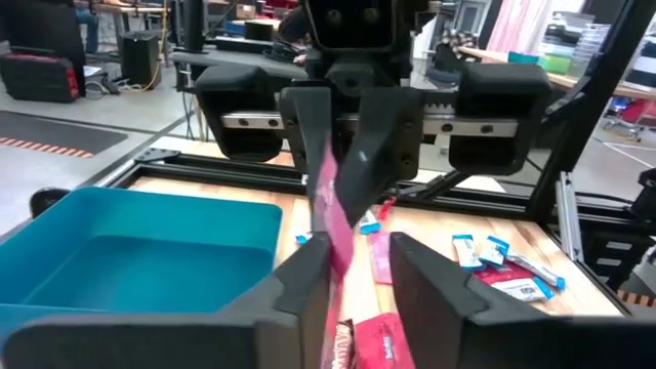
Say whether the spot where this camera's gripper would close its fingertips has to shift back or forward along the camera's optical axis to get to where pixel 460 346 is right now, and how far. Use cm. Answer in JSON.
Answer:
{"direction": "back", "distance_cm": 4.9}

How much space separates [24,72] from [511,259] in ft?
13.642

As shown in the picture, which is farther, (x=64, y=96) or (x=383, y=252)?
(x=64, y=96)

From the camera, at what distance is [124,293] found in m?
0.356

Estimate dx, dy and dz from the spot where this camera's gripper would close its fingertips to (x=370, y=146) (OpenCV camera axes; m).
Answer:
(0.008, -0.038, 0.045)

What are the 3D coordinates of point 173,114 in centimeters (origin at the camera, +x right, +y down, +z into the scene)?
(-158.4, -74.0, 333.2)

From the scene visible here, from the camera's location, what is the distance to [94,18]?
11.658ft

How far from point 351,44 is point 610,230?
27.49 inches

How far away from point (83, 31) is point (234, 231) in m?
4.452

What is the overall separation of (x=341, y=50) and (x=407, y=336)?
0.151m

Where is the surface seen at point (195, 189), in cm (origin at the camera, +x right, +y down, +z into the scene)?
(-22.7, 0.2, 55.6)

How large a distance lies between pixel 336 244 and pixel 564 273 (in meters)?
0.526

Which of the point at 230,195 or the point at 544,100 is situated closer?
the point at 544,100

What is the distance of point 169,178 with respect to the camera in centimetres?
57.1

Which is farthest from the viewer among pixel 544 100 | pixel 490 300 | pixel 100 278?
pixel 100 278

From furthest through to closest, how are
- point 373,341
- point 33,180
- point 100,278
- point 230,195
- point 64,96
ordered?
point 64,96 → point 33,180 → point 230,195 → point 100,278 → point 373,341

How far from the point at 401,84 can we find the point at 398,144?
4.4 centimetres

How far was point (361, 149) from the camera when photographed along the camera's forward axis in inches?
6.05

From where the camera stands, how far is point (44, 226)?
34.7 centimetres

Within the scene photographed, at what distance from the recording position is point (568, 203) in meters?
0.555

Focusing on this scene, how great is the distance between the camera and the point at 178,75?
897 millimetres

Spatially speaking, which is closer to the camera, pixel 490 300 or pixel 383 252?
pixel 490 300

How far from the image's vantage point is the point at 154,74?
3.897m

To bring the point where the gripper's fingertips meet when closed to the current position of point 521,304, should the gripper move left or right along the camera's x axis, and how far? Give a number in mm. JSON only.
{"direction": "right", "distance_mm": 26}

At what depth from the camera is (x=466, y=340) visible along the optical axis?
5.8cm

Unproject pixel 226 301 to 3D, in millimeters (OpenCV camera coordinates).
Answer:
(-115, 125, 364)

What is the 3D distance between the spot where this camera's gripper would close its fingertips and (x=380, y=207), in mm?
479
